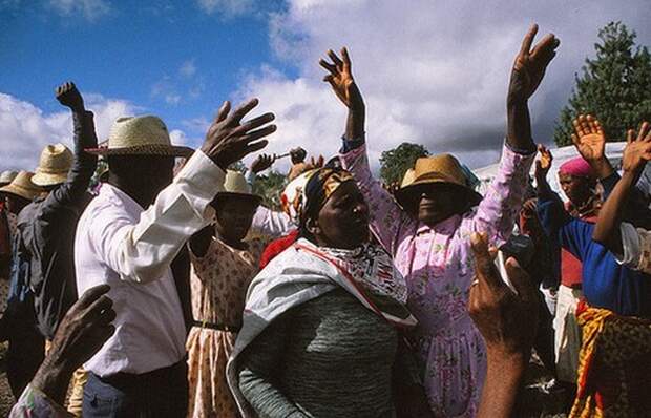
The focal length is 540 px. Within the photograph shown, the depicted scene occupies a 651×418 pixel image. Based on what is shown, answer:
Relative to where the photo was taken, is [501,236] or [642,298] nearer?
[501,236]

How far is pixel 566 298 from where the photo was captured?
4762mm

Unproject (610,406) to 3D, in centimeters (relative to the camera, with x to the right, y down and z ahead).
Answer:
(174, 121, 331)

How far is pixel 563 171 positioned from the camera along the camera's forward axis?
147 inches

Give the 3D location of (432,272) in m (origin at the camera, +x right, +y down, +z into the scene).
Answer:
(0.49, 0.29, 2.47)

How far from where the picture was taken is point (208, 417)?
9.73 feet

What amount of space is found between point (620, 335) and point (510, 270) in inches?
109

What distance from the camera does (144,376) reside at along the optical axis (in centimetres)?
210

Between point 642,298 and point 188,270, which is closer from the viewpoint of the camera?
point 188,270

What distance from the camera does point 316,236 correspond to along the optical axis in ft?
7.34

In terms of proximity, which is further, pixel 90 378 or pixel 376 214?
pixel 376 214

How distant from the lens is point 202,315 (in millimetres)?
3053

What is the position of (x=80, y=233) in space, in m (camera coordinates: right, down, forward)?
(-0.95, 0.10, 2.09)

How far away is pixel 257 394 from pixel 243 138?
913 mm

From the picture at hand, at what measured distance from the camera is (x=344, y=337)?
195 centimetres

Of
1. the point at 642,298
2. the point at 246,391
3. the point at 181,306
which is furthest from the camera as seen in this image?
the point at 642,298

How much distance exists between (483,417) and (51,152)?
4.03 m

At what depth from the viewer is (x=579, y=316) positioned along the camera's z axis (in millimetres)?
3617

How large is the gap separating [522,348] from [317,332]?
3.30 feet

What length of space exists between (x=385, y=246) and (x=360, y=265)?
0.67 meters

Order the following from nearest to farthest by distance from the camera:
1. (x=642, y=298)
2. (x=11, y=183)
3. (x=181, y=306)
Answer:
1. (x=181, y=306)
2. (x=642, y=298)
3. (x=11, y=183)

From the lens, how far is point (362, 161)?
256 centimetres

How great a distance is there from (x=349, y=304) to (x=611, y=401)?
7.43 ft
